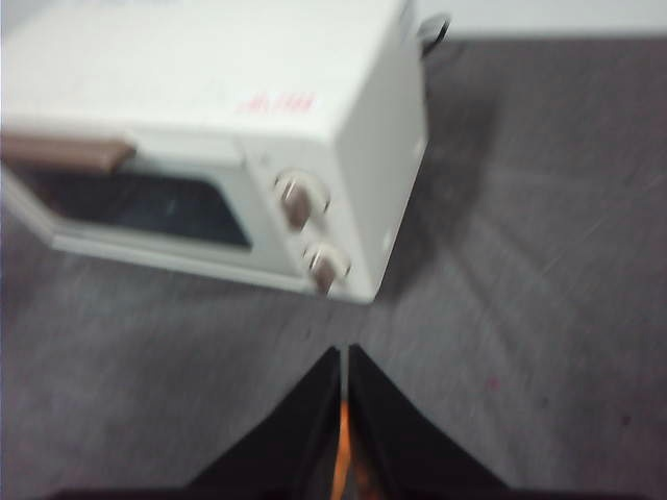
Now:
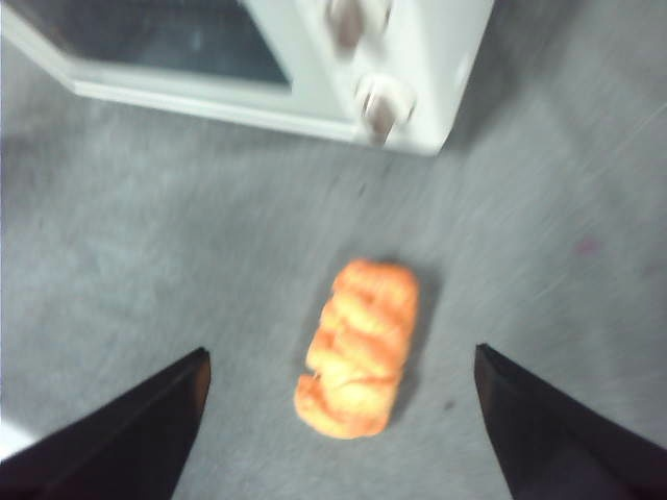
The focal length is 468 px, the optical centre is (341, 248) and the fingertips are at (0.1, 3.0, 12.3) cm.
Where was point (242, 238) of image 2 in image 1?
[195, 377]
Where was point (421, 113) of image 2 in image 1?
[355, 270]
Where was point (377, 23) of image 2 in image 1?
[320, 209]
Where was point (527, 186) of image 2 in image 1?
[444, 332]
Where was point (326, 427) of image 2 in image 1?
out of view
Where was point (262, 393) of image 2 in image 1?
out of view
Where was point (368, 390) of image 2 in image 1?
out of view
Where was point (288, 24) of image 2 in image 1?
[252, 204]
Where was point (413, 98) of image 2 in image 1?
[349, 260]
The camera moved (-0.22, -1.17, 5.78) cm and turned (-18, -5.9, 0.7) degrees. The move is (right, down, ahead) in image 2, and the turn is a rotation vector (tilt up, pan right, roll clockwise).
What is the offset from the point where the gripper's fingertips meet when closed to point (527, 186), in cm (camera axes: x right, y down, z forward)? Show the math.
In image 1: (444, 332)
Lens distortion: small
Corrected for the turn = (444, 332) rotated by (18, 5.9, -0.7) degrees = (496, 182)
Disparity in x = 496 - 527 = -31 px
Pixels from centre = 496 - 341 = 155 px
Depth = (focal length * move right - pixels from centre * move ahead) / disparity = (468 * (-0.22) - 155 * 5.78) / (-31) = (-102.96 - 895.9) / (-31) = -998.86 / (-31) = 32.2 cm
Right of the camera = (x - centre x) * depth / focal length = (527 - 341) * 32.2 / 468 = 12.8 cm
Down from the camera = (y - centre y) * depth / focal length = (186 - 248) * 32.2 / 468 = -4.3 cm
Offset = (right, down, depth) - fingertips = (12.8, -4.3, 32.2) - (0.1, 3.0, 12.3) = (12.7, -7.3, 19.9) cm
Between the fingers? no
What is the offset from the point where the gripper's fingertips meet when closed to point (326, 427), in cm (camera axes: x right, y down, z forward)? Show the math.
In image 1: out of view, so can't triangulate
Depth by eye ~ 26.5 cm
Right of the camera = (x - centre x) * depth / focal length = (326 - 341) * 26.5 / 468 = -0.8 cm
Down from the camera = (y - centre y) * depth / focal length = (427 - 248) * 26.5 / 468 = 10.1 cm
Offset = (right, down, depth) - fingertips = (-0.8, 10.1, 26.5) - (0.1, 3.0, 12.3) = (-0.9, 7.1, 14.2) cm
Between the fingers? no
